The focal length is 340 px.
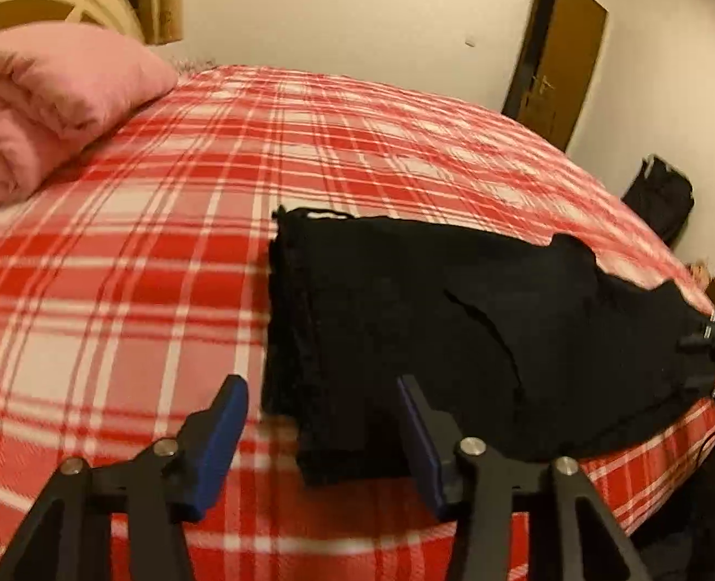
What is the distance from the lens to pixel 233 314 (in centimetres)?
17.9

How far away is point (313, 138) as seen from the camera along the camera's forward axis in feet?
1.425

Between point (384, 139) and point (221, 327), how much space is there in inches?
17.37

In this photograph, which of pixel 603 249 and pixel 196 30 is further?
pixel 196 30

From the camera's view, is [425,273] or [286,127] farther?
[286,127]

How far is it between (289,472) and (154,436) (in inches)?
2.59

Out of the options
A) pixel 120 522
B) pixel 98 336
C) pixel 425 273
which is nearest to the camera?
pixel 120 522

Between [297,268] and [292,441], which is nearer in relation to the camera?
[292,441]

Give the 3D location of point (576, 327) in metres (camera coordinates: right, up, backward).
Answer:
(0.165, -0.026, -0.210)

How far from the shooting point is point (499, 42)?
1.853 meters

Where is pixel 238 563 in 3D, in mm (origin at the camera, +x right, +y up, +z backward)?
(-46, -115, -99)

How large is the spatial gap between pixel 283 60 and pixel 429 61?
1008 mm

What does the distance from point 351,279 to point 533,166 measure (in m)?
0.722

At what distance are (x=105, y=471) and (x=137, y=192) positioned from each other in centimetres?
26.8

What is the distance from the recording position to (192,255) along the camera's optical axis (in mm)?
203

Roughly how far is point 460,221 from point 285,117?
35.5 centimetres

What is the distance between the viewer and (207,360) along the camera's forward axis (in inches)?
6.13

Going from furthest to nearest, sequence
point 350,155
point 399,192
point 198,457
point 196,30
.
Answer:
point 196,30 → point 350,155 → point 399,192 → point 198,457

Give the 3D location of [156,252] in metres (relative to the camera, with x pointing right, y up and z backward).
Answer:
(-0.136, 0.027, -0.197)

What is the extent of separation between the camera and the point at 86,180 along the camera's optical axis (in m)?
0.245

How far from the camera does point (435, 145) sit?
1.870ft

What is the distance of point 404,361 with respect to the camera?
15.5 centimetres

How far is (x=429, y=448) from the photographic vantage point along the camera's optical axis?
0.081 metres
